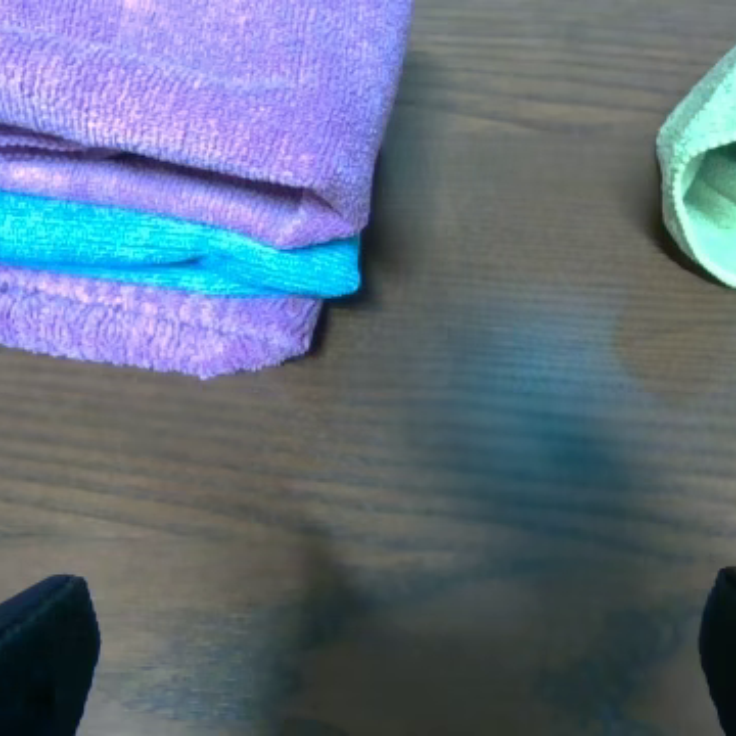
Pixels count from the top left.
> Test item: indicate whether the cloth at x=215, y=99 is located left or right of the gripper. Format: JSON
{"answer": "left"}
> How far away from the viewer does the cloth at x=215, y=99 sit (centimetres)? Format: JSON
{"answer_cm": 16.4}
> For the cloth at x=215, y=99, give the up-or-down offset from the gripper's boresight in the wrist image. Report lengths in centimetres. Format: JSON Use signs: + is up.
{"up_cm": 6.0}
